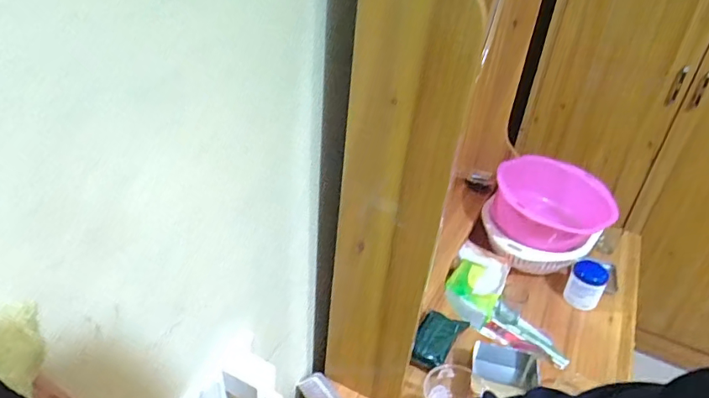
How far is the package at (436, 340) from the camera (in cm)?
83.5
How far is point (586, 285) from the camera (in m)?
1.056
